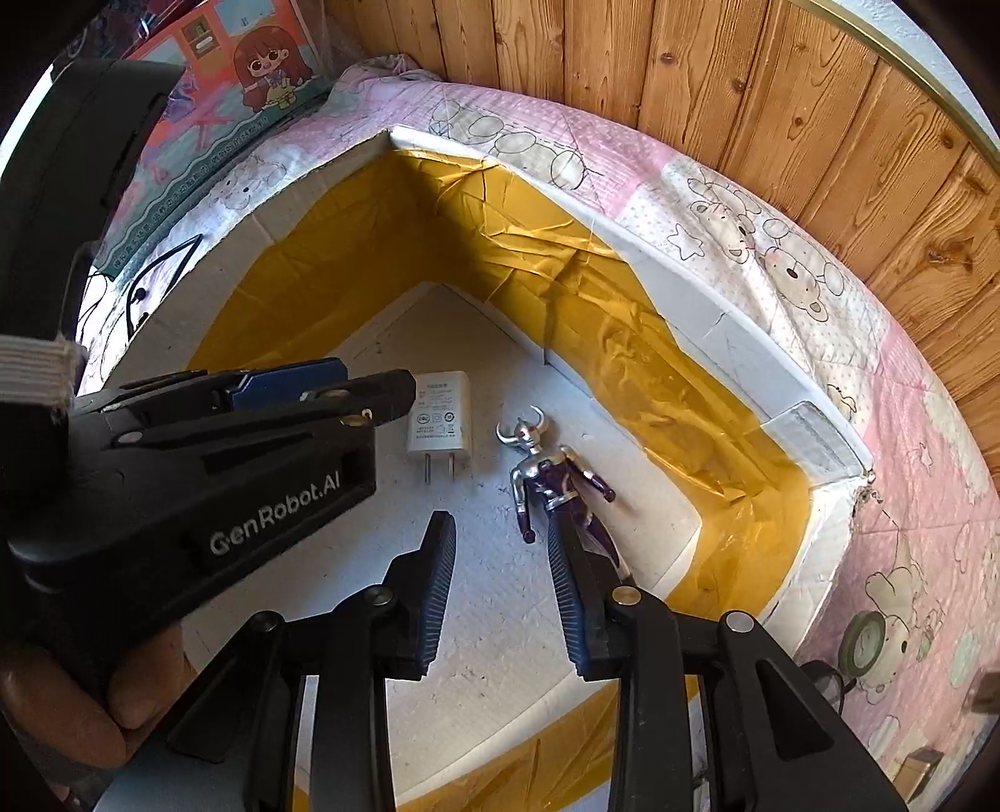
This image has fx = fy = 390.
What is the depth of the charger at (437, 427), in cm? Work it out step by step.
Real size ≈ 3.2 cm
Edge pixels: (407, 427), (470, 427)
Size in the image = 470 - 407 = 63 px
Depth = focal length · real size / size in the image = 390 · 3.2 / 63 = 19.8 cm
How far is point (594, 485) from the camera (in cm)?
18.7
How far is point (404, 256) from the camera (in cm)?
19.6
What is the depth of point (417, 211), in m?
0.171
